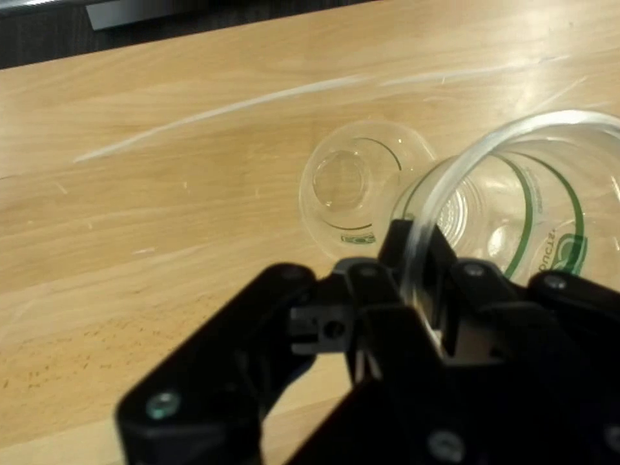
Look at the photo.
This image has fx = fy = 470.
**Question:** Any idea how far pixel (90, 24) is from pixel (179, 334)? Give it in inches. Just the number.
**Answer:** 37.3

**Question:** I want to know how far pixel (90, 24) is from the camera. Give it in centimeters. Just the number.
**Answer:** 108.4

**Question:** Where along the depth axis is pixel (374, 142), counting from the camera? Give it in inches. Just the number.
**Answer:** 15.7

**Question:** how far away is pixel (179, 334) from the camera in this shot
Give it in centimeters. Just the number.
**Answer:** 41.0

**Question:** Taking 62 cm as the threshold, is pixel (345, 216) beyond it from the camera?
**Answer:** No.

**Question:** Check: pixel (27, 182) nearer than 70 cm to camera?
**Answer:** Yes.

